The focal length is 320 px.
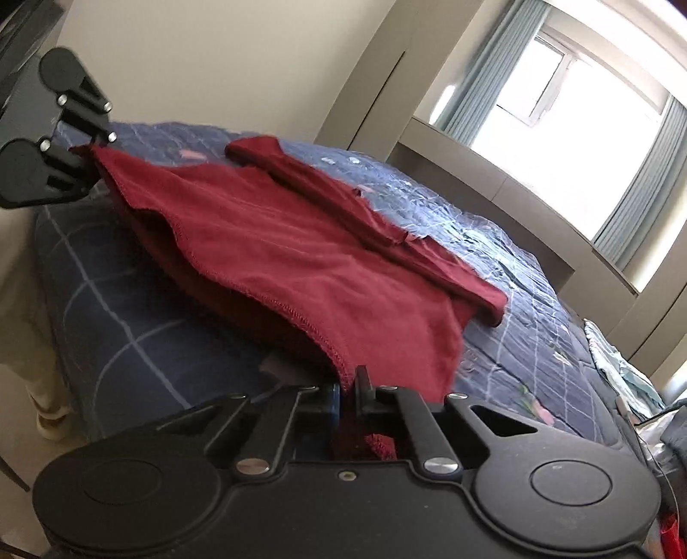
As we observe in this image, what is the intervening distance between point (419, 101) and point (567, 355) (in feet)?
5.898

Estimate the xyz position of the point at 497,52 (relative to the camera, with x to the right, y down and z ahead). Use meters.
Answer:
(1.110, -1.808, 1.694)

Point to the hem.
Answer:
(92,151)

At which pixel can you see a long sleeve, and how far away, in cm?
(365, 215), 41.9 cm

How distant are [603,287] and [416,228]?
1.630 m

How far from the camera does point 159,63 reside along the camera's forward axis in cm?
86.6

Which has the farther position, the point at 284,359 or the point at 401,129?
the point at 401,129

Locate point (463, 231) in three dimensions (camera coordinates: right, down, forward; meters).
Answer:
(0.382, -0.212, 1.011)

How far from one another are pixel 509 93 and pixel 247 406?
2.776 m

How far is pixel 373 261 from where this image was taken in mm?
382

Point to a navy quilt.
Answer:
[494, 267]

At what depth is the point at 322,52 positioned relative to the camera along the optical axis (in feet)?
4.935

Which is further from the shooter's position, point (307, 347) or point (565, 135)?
point (565, 135)

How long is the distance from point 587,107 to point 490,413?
2836 mm

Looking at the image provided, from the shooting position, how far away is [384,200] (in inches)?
29.94

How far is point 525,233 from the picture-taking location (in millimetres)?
1755

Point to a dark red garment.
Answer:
(275, 254)

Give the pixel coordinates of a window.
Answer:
(537, 112)

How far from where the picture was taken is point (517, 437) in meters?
0.062

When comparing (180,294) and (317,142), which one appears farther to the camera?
(317,142)

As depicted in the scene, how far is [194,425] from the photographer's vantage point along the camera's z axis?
0.073 metres

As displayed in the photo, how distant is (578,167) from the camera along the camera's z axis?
181.5 cm
